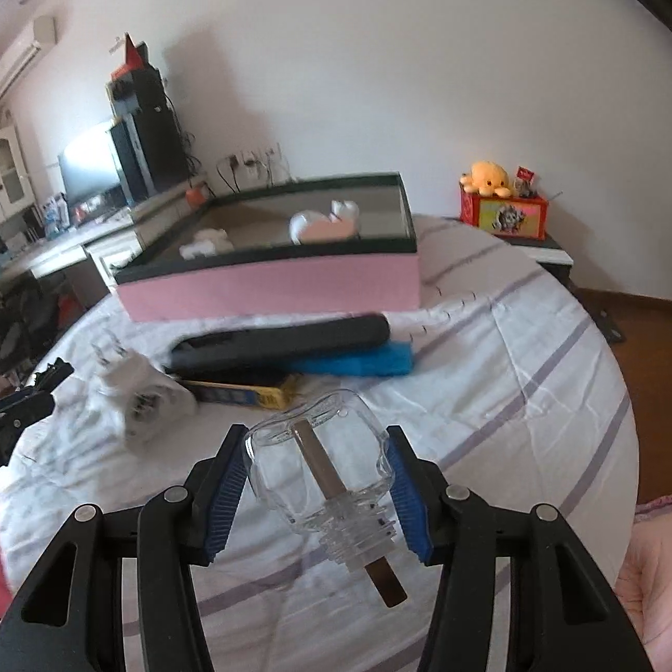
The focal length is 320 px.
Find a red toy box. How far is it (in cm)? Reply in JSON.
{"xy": [505, 210], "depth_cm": 91.0}
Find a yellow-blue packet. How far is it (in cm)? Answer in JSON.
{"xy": [243, 395], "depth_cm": 18.2}
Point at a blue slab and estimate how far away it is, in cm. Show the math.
Pixel: (362, 364)
Edges: (293, 361), (413, 358)
Size in pixels = sqrt((413 - 293)**2 + (361 - 358)**2) = 120 px
True size ~ 6.8 cm
Distance = focal length * true size / size in pixels = 320 * 6.8 / 120 = 18.1 cm
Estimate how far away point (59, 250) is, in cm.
99.2
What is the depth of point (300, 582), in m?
0.10
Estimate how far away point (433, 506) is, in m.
0.07
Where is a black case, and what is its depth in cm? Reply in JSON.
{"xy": [279, 340], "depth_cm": 18.4}
